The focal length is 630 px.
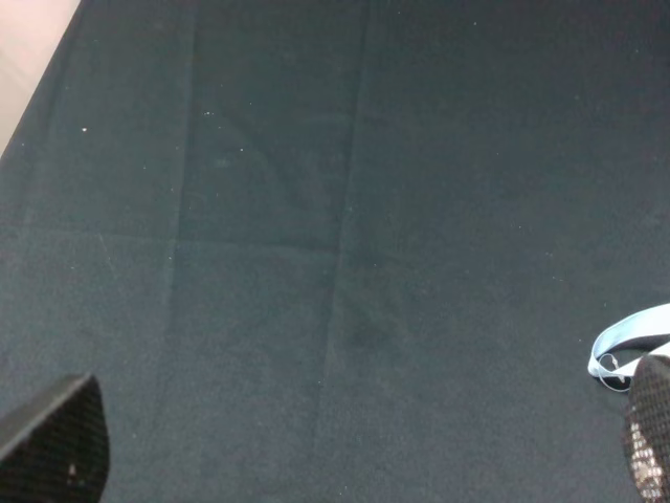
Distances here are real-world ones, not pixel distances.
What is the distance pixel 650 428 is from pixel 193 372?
0.929 feet

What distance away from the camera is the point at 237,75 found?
475 millimetres

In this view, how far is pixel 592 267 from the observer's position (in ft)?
1.309

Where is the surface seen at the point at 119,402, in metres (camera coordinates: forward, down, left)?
(0.346, 0.083, 0.116)

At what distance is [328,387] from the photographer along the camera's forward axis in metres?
0.354

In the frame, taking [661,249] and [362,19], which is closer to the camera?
[661,249]

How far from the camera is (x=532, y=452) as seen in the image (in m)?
0.340

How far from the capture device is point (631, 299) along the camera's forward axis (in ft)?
1.275

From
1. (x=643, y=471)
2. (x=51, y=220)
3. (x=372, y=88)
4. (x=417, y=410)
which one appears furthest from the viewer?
(x=372, y=88)

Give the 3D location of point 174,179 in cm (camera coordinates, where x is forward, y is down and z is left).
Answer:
(42.4, -4.5, 10.6)

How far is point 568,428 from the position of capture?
347 mm

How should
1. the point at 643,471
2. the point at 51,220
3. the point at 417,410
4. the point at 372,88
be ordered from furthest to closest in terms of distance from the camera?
the point at 372,88, the point at 51,220, the point at 417,410, the point at 643,471

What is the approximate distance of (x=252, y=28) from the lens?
50.1cm

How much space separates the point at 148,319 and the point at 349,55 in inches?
9.96

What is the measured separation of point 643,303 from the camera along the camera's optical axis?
387 millimetres

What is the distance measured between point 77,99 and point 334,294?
0.239 m

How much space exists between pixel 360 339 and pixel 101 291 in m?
0.156

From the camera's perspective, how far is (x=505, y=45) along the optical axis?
0.502 m

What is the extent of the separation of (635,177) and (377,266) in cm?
19.3

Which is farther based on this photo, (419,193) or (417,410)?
(419,193)

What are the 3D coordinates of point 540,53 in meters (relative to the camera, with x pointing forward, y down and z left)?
(0.498, -0.150, -0.160)

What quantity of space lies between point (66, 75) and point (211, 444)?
29.6cm
